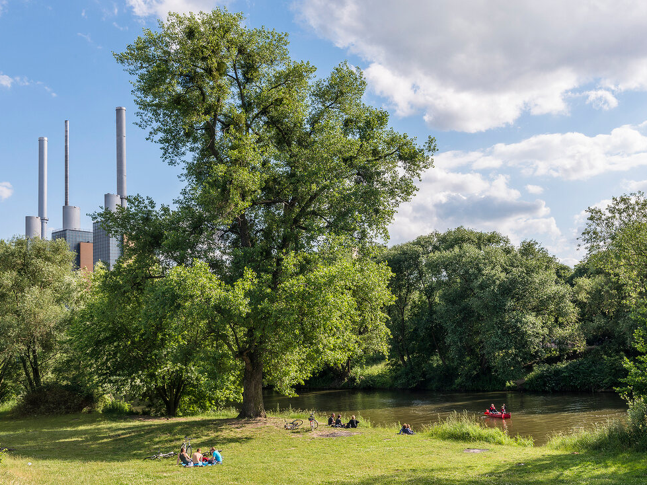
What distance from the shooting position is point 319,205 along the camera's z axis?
1037 inches

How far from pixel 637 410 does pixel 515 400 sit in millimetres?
24761

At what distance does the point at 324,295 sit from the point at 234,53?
45.8 ft

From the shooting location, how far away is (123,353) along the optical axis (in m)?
30.5

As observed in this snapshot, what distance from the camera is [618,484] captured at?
1199cm

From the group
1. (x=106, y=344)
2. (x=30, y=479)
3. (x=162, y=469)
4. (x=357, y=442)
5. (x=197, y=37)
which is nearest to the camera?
(x=30, y=479)

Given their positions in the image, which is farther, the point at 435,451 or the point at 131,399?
the point at 131,399

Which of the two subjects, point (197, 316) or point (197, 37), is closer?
point (197, 316)

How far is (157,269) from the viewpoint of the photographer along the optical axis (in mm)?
25455

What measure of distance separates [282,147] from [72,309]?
2205cm

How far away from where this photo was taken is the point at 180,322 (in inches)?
827

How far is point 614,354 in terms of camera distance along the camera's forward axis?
1657 inches

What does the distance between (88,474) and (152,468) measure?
2.15 metres

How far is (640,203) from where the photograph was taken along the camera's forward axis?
39172 millimetres

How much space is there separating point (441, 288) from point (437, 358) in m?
9.05

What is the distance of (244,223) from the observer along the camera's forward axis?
26415 millimetres

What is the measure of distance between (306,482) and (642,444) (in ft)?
37.4

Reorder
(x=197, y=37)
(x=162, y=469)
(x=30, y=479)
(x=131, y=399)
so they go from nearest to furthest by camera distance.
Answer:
(x=30, y=479) → (x=162, y=469) → (x=197, y=37) → (x=131, y=399)

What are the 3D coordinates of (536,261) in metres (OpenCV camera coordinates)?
(22.00, 1.94, 49.15)

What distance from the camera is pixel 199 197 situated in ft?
74.8

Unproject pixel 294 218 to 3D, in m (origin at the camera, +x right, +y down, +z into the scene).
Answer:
(-1.59, -1.32, 26.23)

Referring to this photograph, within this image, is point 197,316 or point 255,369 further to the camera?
point 255,369

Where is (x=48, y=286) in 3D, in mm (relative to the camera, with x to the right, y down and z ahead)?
(-22116, 3533, 38733)
